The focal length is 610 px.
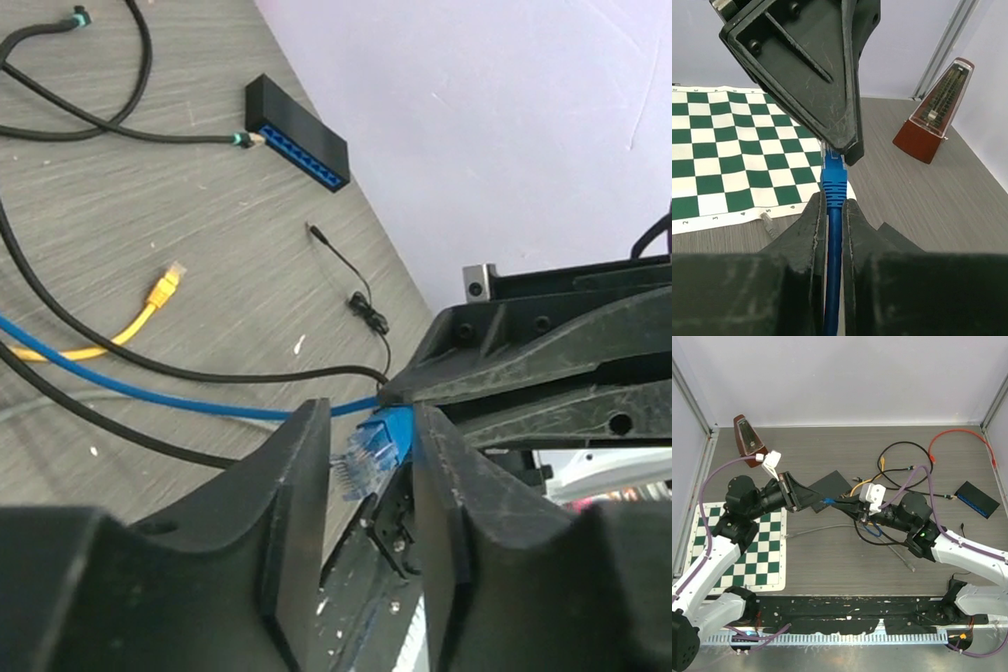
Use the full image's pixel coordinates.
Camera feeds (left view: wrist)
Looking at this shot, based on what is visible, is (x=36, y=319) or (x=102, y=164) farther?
(x=102, y=164)

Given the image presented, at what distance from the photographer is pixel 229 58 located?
2.194 ft

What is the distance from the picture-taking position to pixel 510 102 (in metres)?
0.713

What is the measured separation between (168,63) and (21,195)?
240 mm

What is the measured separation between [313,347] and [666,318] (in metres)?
0.425

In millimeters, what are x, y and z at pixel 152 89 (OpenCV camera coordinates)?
(-164, -221, 553)

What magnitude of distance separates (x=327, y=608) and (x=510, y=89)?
59.8 cm

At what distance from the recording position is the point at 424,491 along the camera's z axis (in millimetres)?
106

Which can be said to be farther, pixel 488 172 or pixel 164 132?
pixel 488 172

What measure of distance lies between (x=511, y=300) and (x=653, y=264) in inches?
2.01

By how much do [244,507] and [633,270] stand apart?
18.1cm

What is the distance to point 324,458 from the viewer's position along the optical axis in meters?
0.133

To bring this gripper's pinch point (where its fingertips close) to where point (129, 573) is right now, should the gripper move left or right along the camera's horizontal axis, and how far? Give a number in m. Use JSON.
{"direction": "left", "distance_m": 0.021}

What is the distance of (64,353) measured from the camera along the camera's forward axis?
393mm

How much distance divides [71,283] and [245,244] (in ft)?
0.619

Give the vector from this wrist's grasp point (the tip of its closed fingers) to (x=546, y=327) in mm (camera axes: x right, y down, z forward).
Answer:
(70, -22, 68)

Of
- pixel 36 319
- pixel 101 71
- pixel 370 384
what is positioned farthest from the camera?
pixel 370 384

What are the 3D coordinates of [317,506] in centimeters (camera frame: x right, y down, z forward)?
(-0.3, 3.3, 11.9)

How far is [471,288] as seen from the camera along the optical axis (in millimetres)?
250

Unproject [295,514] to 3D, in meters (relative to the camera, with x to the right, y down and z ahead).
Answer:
(-0.006, 0.027, 0.093)

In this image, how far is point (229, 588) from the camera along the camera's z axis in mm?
54

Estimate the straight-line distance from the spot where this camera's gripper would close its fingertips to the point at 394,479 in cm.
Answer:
48.0

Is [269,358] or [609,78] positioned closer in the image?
[269,358]

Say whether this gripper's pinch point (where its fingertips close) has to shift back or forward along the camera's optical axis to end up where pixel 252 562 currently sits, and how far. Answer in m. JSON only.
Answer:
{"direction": "back", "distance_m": 0.086}

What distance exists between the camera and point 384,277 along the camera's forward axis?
2.499 feet

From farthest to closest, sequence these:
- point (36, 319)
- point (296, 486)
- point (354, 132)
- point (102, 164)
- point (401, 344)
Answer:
point (354, 132)
point (401, 344)
point (102, 164)
point (36, 319)
point (296, 486)

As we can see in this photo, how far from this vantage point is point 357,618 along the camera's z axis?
508mm
